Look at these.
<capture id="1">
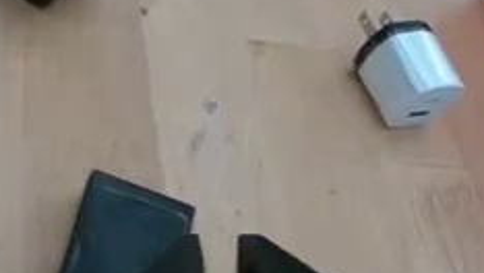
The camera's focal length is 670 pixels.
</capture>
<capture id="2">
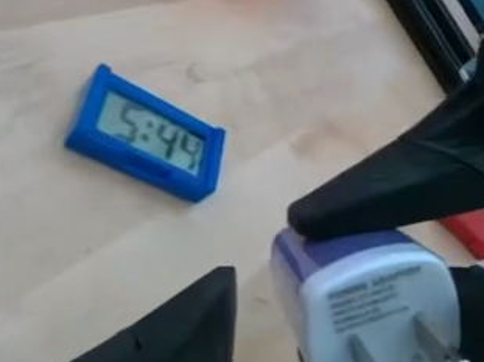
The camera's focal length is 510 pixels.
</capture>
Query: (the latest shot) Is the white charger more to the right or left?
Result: Right.
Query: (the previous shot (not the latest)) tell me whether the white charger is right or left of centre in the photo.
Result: Right.
